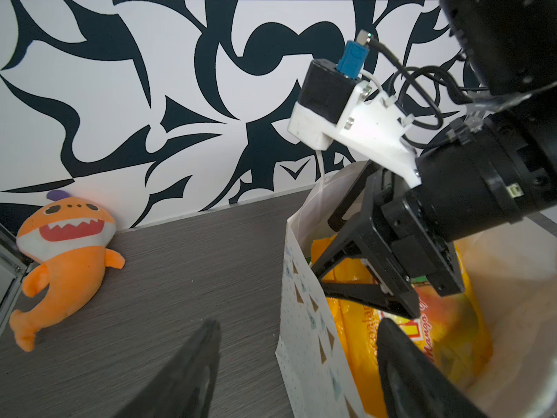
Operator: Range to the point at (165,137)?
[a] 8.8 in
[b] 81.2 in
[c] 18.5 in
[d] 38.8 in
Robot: c
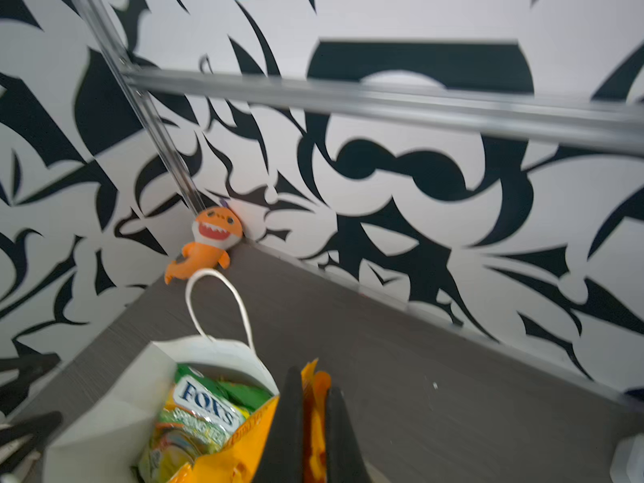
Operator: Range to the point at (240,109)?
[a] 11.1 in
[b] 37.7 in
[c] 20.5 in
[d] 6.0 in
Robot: c
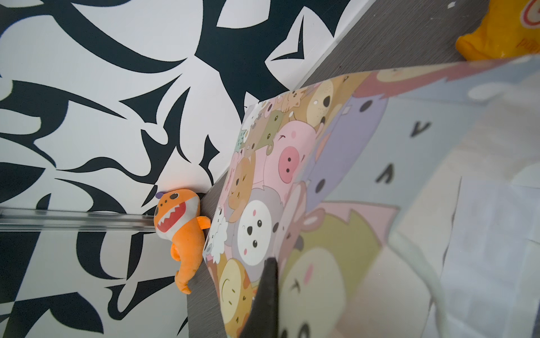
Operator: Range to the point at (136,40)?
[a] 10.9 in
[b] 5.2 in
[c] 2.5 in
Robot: a
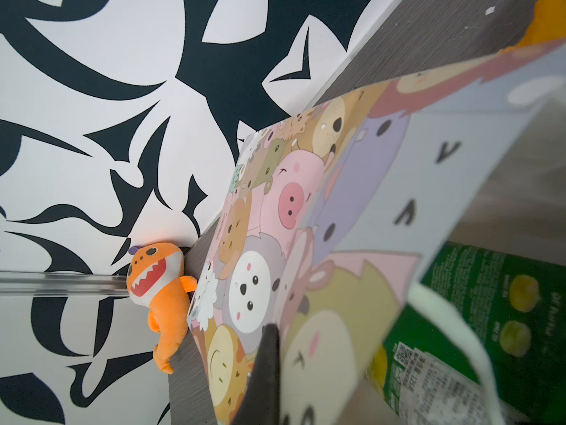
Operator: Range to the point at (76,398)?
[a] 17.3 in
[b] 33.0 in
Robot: a
